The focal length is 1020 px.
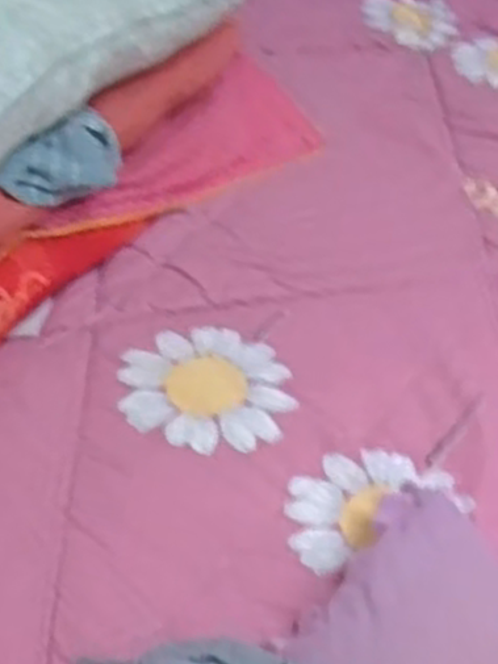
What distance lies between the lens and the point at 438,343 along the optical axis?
3.634ft

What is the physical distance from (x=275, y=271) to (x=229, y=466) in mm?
281

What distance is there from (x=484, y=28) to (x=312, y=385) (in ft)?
2.462

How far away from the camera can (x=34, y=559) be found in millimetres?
906

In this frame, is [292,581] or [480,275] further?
[480,275]

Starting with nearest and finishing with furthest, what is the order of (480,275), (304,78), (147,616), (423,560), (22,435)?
(423,560) < (147,616) < (22,435) < (480,275) < (304,78)

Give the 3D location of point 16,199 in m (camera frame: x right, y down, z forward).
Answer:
(-0.234, -0.133, 1.037)

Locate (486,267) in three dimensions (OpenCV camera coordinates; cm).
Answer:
(27.1, -7.2, 120.9)

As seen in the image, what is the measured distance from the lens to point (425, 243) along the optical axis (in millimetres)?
1240

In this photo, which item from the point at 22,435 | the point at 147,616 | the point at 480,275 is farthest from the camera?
the point at 480,275

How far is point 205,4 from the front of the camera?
3.851ft

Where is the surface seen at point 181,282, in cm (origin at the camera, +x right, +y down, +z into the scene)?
(-7.6, -5.5, 116.3)

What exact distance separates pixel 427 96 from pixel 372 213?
0.806 feet

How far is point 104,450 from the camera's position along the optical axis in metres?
0.997

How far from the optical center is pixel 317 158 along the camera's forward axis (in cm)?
131.6

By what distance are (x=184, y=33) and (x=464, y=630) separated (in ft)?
2.414

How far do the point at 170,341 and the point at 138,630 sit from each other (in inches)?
13.21

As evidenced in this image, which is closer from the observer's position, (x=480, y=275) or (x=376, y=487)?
(x=376, y=487)

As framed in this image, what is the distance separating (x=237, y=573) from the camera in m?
0.925

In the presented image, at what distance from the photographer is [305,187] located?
50.42 inches

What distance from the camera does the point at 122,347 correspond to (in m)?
1.095

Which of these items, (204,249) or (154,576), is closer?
(154,576)

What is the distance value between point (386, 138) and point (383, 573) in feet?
2.333
